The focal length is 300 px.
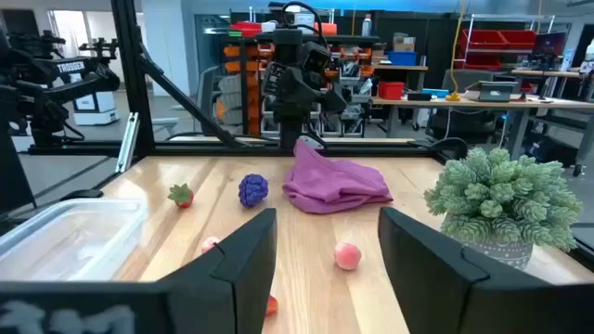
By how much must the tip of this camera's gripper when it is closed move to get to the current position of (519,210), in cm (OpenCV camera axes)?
(21.2, 2.3, 19.5)

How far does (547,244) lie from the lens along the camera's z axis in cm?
29.2

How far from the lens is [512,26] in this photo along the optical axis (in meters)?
4.06

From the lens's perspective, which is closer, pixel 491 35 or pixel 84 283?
pixel 84 283

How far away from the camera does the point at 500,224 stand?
12.00 inches

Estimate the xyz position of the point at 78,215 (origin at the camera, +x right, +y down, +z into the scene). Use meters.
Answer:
(-0.304, 0.063, 0.411)

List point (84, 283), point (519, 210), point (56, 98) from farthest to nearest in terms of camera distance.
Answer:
point (56, 98) > point (519, 210) > point (84, 283)

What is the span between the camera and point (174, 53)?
4.52 meters

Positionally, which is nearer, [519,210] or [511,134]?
[519,210]

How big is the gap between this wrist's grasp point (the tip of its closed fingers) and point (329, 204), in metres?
0.40

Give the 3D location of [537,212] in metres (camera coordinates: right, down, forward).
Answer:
(0.232, 0.042, 0.293)

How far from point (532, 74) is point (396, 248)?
14.476 feet

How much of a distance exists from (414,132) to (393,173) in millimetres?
2969

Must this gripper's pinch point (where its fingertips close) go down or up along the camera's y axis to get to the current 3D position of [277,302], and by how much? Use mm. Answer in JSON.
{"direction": "down", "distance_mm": 123}

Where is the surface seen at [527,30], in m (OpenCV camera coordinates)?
(2.954, -1.810, 3.890)

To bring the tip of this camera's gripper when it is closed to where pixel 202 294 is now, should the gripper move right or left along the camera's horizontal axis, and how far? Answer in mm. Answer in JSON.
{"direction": "left", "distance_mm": 25}

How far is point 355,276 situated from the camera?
0.36 metres

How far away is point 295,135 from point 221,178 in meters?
0.22

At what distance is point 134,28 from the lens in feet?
2.16

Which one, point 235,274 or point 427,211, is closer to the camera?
point 235,274

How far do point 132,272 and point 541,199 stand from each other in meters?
0.46

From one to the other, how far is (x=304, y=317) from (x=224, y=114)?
3508 mm

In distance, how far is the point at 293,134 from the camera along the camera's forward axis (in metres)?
0.75

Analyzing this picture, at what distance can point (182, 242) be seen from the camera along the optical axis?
415 millimetres

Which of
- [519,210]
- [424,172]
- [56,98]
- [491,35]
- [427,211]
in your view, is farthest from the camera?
[491,35]

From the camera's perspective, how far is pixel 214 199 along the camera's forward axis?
0.54 m

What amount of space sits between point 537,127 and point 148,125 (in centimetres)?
412.6
